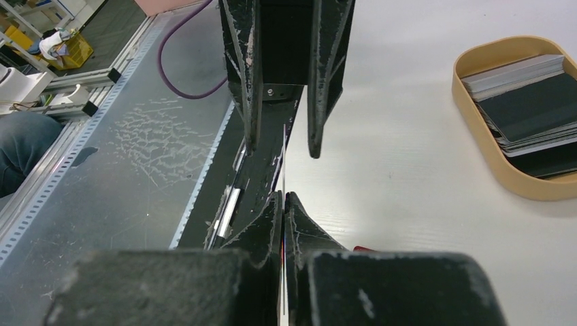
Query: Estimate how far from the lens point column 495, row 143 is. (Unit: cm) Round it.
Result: 28 cm
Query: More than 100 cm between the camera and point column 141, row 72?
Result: no
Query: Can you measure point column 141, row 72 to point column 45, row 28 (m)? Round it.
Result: 4.17 m
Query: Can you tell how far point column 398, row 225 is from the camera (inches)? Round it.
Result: 12 in
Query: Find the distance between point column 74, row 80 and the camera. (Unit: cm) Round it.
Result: 77 cm
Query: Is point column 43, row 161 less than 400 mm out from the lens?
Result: no
